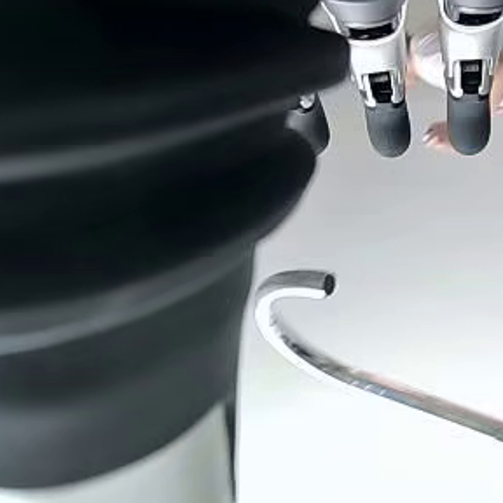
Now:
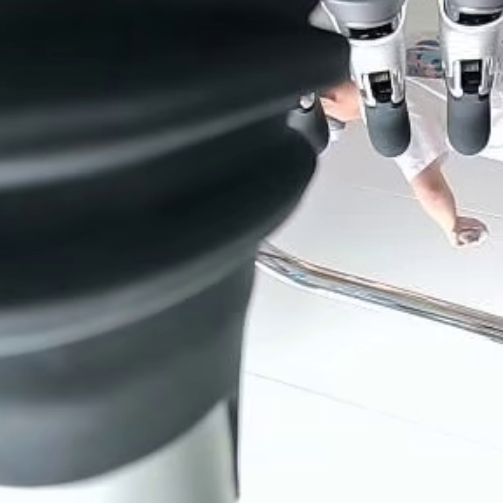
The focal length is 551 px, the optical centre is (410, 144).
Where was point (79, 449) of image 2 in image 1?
on the gripper
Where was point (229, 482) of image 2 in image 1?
on the gripper
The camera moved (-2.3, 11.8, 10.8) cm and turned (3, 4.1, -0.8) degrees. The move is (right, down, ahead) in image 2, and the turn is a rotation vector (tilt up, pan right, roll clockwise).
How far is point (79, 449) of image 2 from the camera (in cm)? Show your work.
Same point in image 1: it moves with the camera, so can't triangulate
Estimated depth ≈ 5.4 cm
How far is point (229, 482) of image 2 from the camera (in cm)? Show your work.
Same point in image 1: it moves with the camera, so can't triangulate
Estimated depth ≈ 6.9 cm
